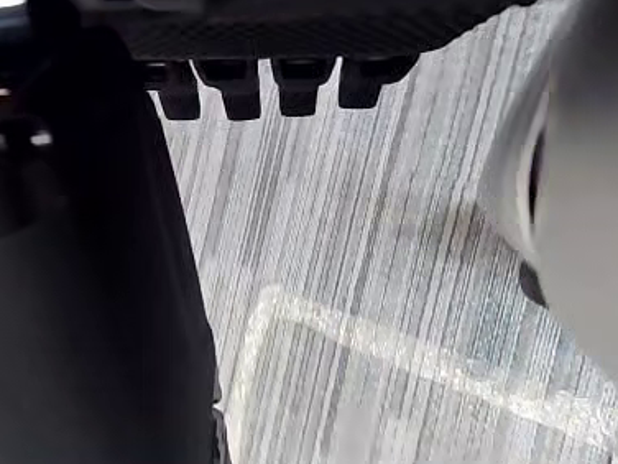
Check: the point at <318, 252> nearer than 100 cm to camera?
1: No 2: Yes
2

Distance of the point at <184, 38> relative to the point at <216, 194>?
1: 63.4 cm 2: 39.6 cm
1

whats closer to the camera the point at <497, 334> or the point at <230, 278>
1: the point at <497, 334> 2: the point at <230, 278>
1

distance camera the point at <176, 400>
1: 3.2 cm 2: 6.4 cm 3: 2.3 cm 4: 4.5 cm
2

